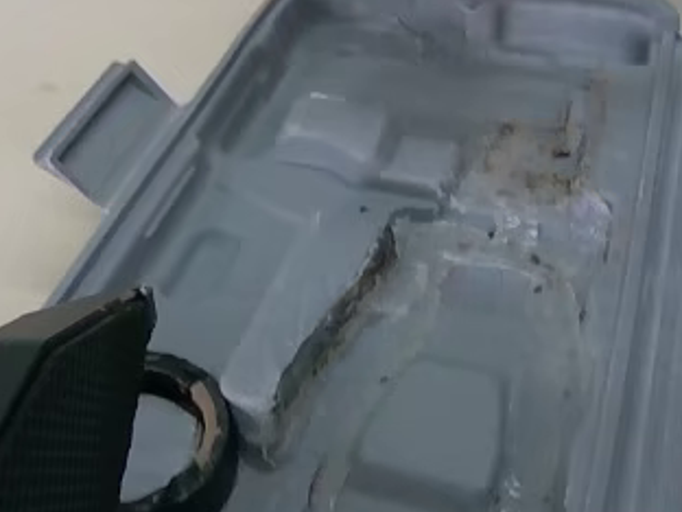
Who's closer to the camera, point (538,322) or point (77,394)? Answer: Point (77,394).
Let me know the depth of point (318,57). I need it in inches. Answer: 11.2 inches.
What's the distance from my viewpoint to point (661,68), in inches? Answer: 8.8 inches.
Looking at this photo, is point (318,357) or point (110,82) farther from where the picture was taken? Answer: Point (110,82).
